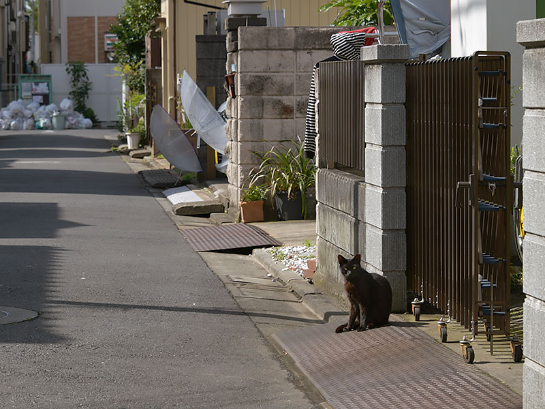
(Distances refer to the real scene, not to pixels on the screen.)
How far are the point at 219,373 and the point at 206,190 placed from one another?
11.4m

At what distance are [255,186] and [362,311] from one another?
7.14m

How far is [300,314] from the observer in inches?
317

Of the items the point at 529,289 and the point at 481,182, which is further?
the point at 481,182

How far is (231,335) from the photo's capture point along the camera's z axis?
7110 millimetres

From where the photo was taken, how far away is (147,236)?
12.4m

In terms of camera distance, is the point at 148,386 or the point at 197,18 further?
the point at 197,18

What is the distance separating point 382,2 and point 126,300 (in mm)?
4407

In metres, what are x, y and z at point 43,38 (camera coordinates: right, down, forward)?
(-16.96, -12.31, 65.33)

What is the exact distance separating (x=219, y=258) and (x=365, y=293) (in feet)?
14.7

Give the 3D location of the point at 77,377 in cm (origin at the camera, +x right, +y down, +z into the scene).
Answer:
(-129, 114, 582)

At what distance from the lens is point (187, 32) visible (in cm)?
2438

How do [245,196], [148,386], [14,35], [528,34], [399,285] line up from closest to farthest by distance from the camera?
[528,34] → [148,386] → [399,285] → [245,196] → [14,35]

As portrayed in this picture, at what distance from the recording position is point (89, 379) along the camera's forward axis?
5.80 meters

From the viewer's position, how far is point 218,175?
61.2 feet

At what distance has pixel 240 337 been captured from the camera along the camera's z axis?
7088 mm

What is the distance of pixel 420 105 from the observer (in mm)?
6687

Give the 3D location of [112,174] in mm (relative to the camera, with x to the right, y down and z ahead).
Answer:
(-3959, -731, 21743)

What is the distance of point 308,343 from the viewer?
6.72 meters

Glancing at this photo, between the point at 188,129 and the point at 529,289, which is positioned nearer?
the point at 529,289

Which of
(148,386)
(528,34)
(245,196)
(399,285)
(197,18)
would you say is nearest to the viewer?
(528,34)

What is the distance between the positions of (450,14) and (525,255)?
632cm

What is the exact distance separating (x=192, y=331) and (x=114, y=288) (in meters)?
1.84
